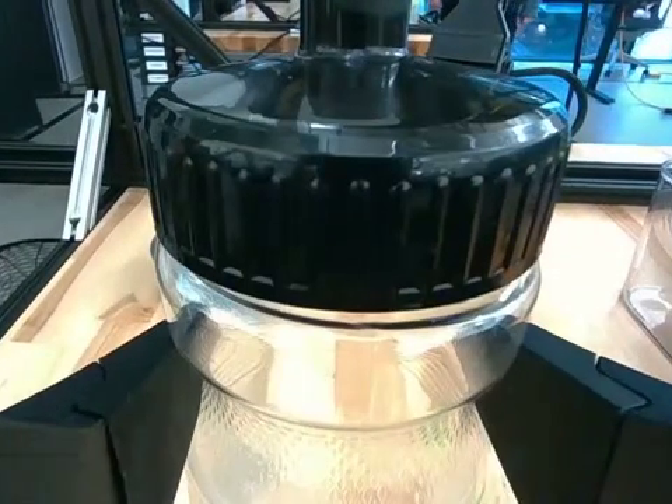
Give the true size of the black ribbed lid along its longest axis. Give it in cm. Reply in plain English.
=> 5.5 cm, roughly.
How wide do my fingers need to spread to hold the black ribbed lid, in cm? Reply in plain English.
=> roughly 3.6 cm
